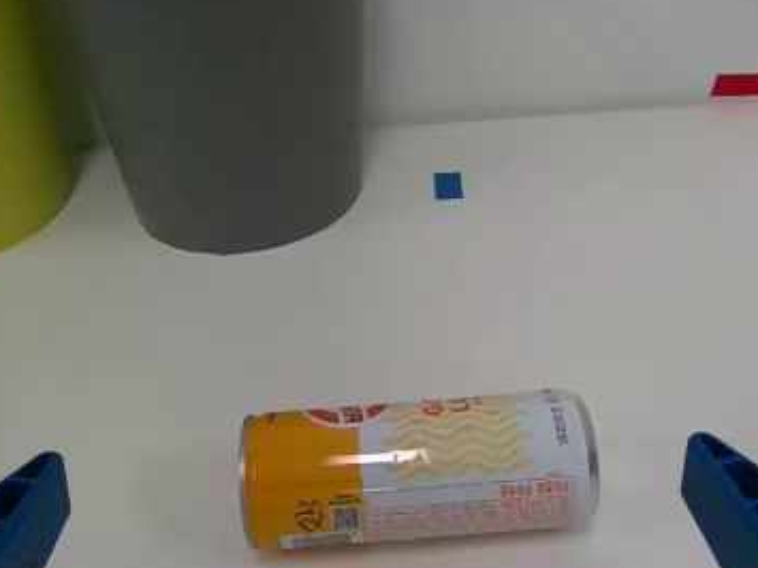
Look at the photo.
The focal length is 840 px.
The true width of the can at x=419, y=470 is 2.1 inches.
